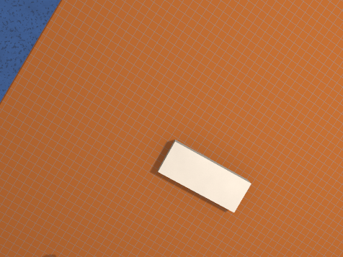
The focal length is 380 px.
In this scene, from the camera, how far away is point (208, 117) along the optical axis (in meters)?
0.41

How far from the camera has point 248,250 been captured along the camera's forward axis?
1.402ft

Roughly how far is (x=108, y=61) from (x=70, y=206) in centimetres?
16.2

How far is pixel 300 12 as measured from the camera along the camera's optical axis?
405mm

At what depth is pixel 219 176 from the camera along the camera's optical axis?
0.40 meters

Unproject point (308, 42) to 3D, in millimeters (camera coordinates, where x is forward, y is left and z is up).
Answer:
(408, -147, 92)

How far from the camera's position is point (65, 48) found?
1.343ft

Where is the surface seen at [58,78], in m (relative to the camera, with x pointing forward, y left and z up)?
(0.412, 0.116, 0.052)

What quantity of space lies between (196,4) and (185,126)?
0.13 metres

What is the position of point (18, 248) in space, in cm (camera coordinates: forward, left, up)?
(42.7, 16.6, -13.2)

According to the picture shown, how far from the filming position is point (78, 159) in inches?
16.50

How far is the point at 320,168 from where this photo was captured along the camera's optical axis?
419mm

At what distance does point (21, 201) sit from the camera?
42.3 cm

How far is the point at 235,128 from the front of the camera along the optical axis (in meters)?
0.42
